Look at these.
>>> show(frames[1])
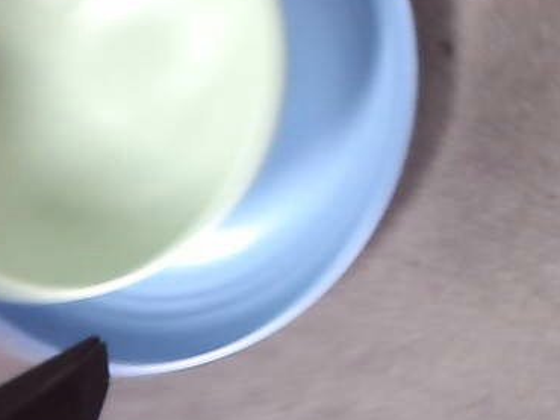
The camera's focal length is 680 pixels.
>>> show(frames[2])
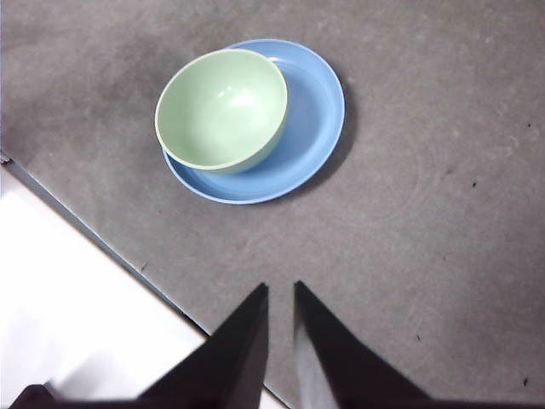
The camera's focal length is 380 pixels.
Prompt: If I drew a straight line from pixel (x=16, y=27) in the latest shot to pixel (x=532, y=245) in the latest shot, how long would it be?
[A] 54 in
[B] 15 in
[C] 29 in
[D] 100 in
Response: [C] 29 in

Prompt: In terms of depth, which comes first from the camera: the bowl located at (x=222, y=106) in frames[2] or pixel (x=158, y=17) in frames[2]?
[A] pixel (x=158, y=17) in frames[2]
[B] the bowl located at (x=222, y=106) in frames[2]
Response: [B] the bowl located at (x=222, y=106) in frames[2]

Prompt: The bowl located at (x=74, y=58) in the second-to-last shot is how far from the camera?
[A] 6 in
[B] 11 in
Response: [B] 11 in

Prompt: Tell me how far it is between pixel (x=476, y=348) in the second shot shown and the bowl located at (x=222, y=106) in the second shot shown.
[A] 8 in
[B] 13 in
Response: [B] 13 in

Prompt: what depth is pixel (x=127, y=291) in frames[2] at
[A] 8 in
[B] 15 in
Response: [B] 15 in

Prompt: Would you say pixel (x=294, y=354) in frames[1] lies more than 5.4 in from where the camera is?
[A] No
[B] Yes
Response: [B] Yes

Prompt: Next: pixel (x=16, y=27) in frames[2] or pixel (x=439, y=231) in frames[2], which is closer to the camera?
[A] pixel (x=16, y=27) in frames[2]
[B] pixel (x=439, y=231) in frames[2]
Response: [B] pixel (x=439, y=231) in frames[2]

